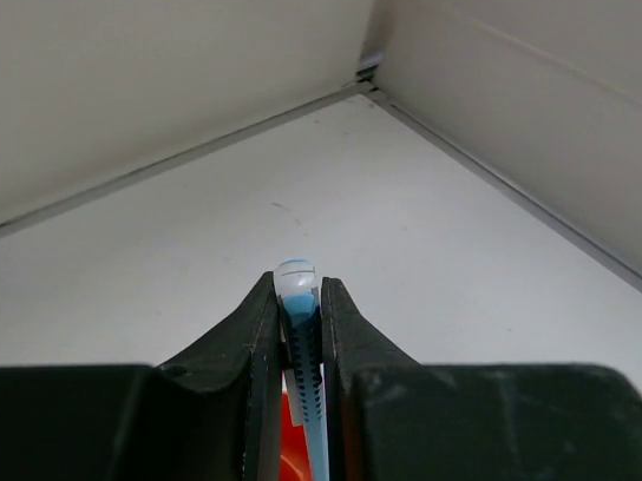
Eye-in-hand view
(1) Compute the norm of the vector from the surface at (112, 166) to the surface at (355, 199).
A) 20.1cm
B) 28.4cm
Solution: B) 28.4cm
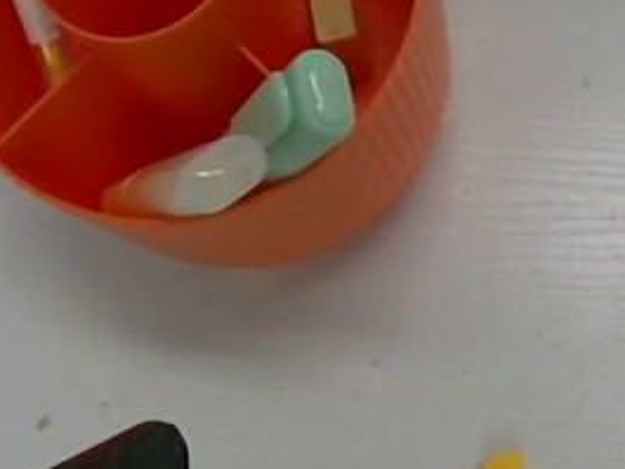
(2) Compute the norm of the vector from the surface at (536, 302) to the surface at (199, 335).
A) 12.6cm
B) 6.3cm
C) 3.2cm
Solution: A) 12.6cm
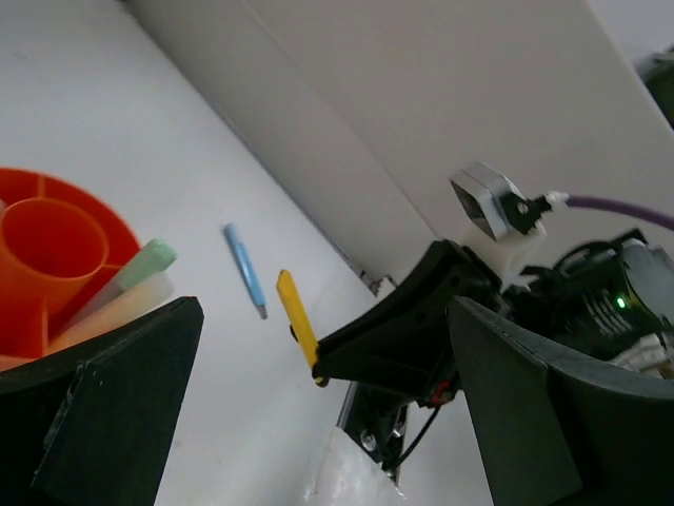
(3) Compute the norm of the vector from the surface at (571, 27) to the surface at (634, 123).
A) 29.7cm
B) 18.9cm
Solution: B) 18.9cm
